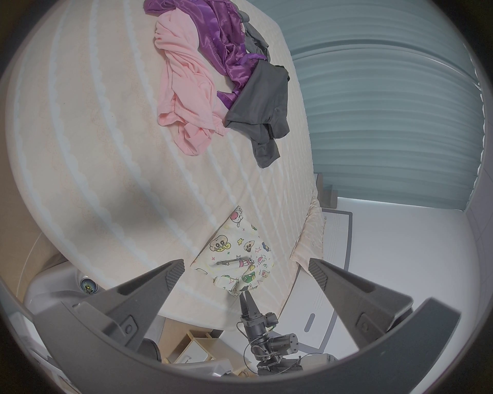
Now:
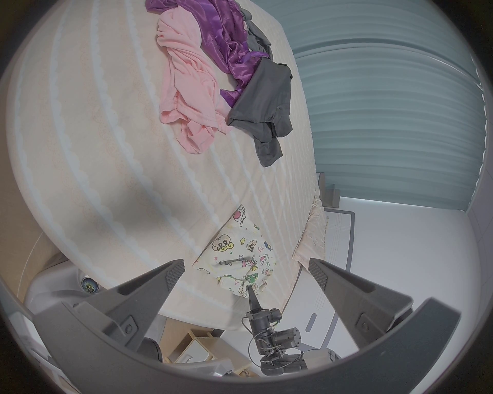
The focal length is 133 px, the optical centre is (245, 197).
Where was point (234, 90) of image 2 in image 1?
[231, 92]
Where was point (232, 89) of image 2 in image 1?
[229, 91]
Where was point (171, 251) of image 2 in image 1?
[169, 251]
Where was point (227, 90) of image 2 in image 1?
[224, 92]
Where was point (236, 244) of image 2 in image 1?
[233, 245]
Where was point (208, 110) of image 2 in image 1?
[205, 113]
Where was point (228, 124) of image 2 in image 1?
[225, 126]
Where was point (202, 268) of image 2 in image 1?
[200, 269]
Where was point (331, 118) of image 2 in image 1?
[328, 119]
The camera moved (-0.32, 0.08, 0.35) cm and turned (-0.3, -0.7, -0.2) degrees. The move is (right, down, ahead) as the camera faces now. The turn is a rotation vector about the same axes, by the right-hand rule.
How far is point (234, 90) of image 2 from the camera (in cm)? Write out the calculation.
In image 1: (231, 92)
Lens distortion: too large to triangulate
Depth by eye ≈ 29.9 cm
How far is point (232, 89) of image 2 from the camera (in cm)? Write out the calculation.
In image 1: (229, 91)
Lens distortion: too large to triangulate
Depth by eye ≈ 29.3 cm
